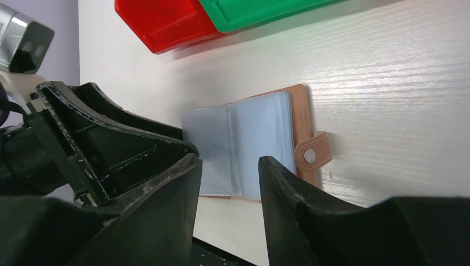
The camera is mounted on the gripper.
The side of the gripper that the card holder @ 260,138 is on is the right.
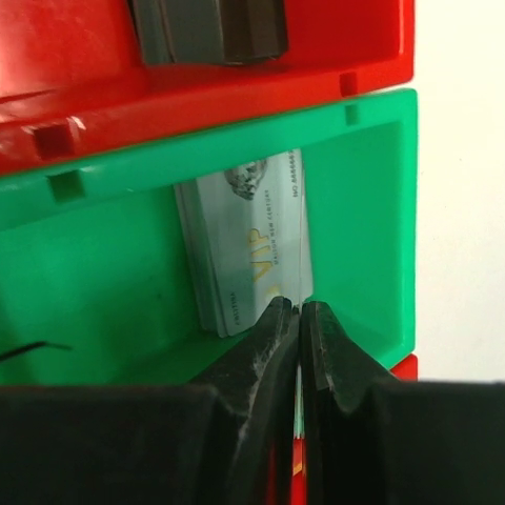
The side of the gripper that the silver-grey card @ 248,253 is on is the left.
